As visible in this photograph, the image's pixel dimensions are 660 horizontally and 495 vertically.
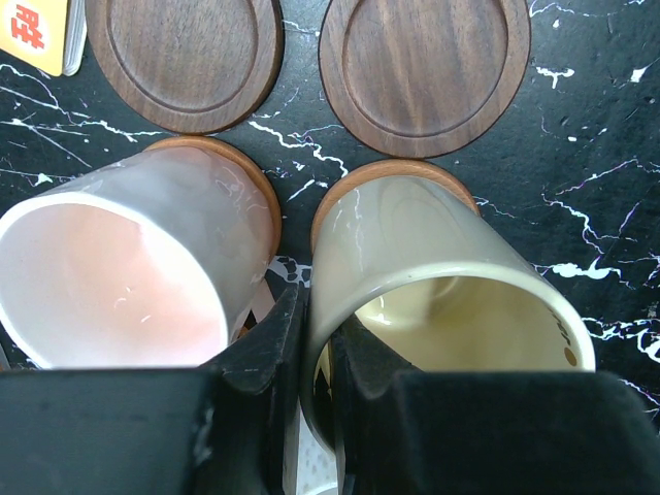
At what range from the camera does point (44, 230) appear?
0.475 ft

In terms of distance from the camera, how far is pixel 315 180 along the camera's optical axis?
21.0 cm

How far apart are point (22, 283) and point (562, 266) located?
0.820ft

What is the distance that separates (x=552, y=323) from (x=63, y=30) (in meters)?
0.229

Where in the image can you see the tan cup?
[443,278]

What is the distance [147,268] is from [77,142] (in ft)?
0.254

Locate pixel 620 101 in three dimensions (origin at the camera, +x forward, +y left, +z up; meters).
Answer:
(0.178, -0.133, 0.066)

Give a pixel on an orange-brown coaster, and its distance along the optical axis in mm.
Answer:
[411, 169], 193 mm

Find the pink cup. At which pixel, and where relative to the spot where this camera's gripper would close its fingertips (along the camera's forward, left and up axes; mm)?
(114, 259), offset (46, 99, 14)

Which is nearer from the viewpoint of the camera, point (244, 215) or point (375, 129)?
point (244, 215)

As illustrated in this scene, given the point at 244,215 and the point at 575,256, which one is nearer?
the point at 244,215

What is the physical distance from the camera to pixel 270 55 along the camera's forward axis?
0.179 meters

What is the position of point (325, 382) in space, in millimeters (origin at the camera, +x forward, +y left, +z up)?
(127, -1, -41)

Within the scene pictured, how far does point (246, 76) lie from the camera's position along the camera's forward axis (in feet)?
0.605

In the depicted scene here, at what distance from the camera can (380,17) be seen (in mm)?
169

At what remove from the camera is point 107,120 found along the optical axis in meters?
0.207

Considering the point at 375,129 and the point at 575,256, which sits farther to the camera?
the point at 575,256

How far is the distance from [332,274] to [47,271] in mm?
117

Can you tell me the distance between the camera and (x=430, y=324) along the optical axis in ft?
0.617

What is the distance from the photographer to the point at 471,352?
162 millimetres
